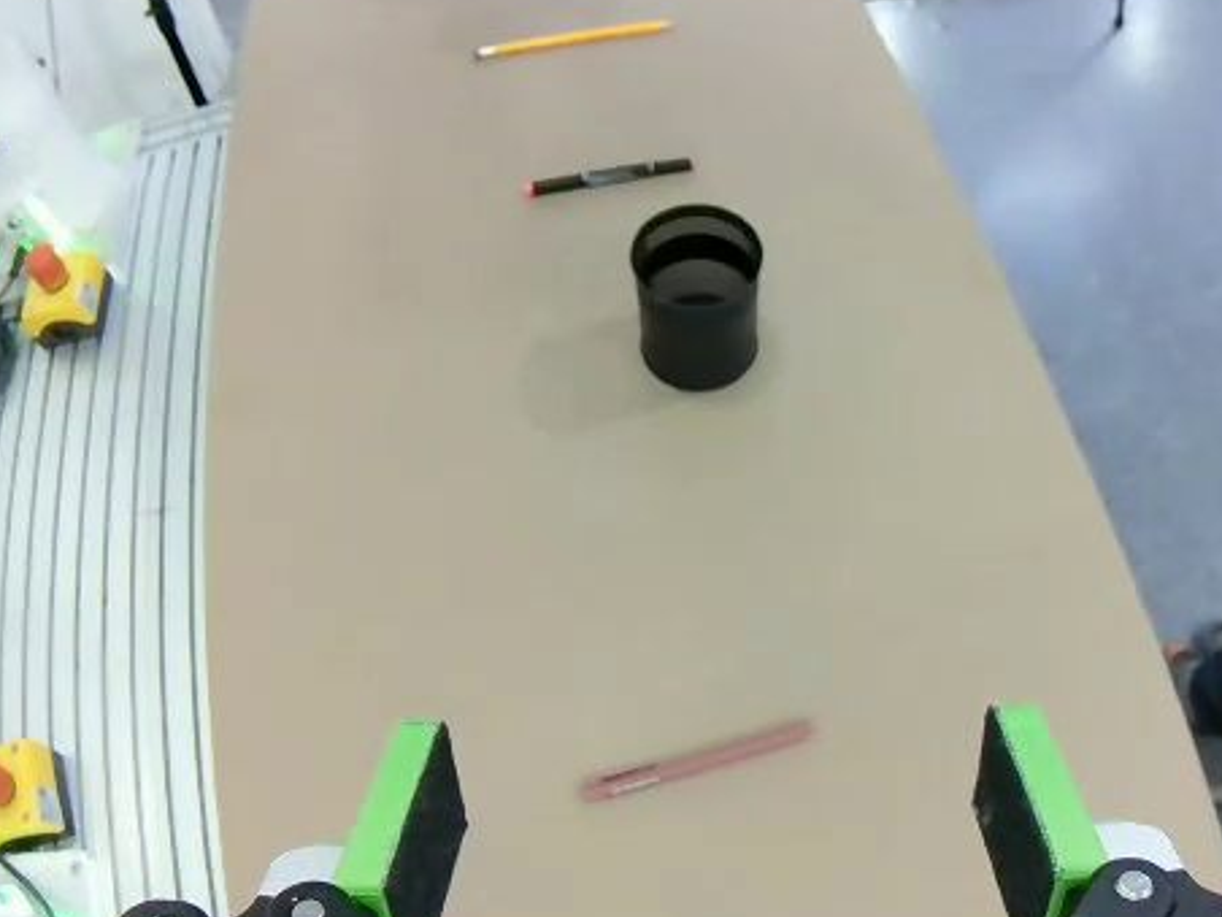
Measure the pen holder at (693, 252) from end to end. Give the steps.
True size ~ 12.2 cm
Edge pixels: (696, 206), (696, 390)
Apparent size = 390 - 206 = 184 px
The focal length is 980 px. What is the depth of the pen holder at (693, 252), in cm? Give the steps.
Depth = focal length * true size / apparent size = 980 * 12.2 / 184 = 65.0 cm
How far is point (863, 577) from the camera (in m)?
0.603
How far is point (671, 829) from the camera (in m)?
0.534
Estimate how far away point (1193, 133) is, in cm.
209.9
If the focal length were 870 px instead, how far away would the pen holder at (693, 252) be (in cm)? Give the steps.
Depth = focal length * true size / apparent size = 870 * 12.2 / 184 = 57.7 cm
